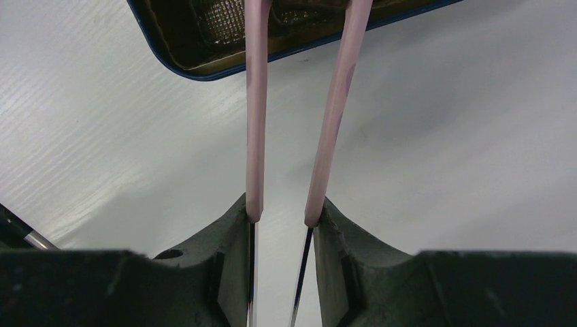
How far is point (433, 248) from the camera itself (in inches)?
9.61

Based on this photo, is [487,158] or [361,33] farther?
[487,158]

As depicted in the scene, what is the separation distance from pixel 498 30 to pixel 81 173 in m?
0.292

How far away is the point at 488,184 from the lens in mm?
218

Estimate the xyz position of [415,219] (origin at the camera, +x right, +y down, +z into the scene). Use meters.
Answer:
(0.101, 0.043, 0.231)

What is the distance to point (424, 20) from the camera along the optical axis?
0.171m

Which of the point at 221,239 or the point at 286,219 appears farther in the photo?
the point at 286,219

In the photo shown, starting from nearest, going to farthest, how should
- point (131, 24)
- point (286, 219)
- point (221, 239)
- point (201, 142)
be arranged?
1. point (221, 239)
2. point (131, 24)
3. point (201, 142)
4. point (286, 219)

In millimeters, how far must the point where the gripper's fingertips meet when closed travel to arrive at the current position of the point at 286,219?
86

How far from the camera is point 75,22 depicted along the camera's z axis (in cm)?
17.1

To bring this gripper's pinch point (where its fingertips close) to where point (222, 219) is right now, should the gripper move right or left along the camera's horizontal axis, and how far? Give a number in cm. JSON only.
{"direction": "left", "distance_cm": 2.2}

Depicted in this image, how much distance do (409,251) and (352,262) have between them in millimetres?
205

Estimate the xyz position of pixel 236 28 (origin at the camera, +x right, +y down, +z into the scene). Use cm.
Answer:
(-2.9, -7.9, 17.0)

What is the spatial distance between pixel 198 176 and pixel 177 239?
63mm

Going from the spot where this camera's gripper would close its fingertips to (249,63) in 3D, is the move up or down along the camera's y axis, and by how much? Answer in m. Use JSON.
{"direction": "up", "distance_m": 0.050}

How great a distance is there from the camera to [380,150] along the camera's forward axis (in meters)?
0.206

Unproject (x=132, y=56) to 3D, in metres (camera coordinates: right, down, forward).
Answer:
(-0.095, -0.066, 0.179)

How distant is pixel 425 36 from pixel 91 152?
0.234m

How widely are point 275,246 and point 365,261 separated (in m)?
0.187

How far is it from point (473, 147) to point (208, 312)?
210mm

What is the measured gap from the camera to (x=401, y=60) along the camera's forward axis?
7.12 inches

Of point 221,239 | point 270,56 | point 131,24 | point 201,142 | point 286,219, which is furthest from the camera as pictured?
point 286,219

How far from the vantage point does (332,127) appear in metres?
0.101

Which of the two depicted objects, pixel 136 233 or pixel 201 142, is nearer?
pixel 201 142

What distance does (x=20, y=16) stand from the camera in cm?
17.0

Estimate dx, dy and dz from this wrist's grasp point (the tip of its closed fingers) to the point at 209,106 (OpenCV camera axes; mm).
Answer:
(-49, -55, 43)

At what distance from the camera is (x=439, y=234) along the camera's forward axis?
0.238 metres
